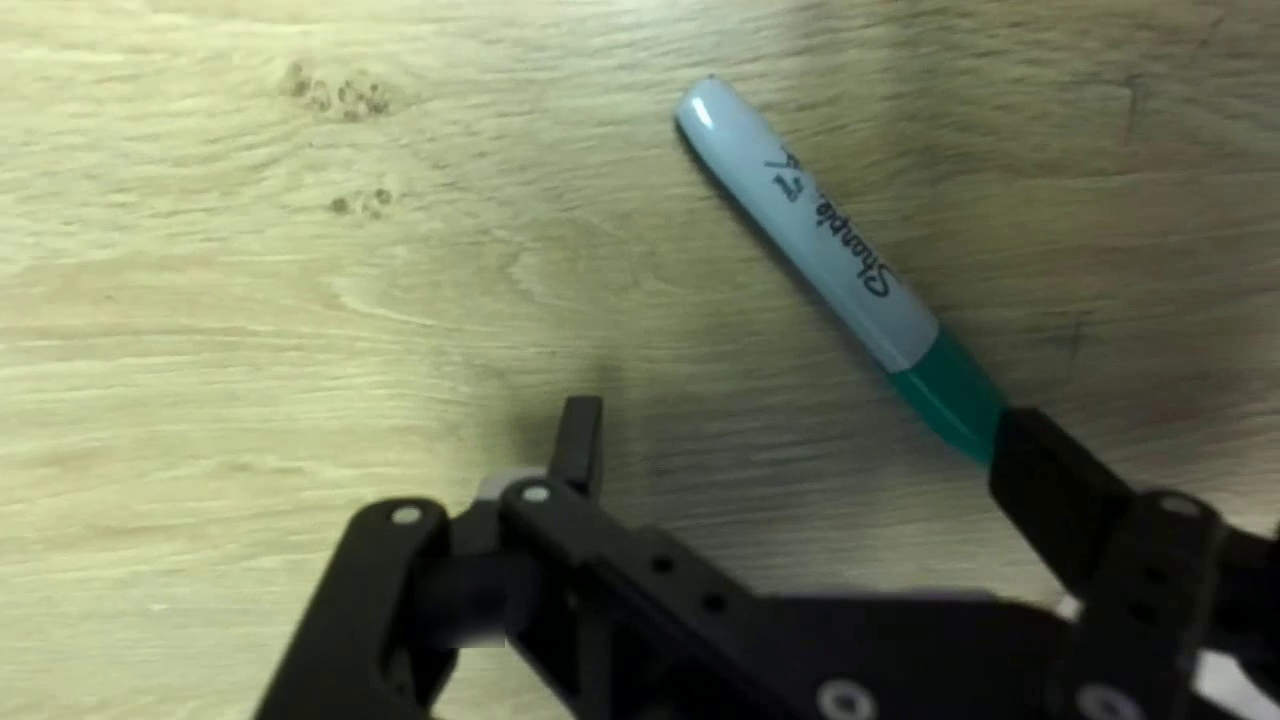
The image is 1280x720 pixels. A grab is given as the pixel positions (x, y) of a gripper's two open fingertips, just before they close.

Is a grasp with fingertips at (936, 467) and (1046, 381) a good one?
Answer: No

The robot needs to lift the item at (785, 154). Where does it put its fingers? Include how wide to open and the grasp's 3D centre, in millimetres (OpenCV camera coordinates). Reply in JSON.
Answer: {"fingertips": [[790, 320], [915, 219]], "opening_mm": 41, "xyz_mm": [54, -24, 194]}

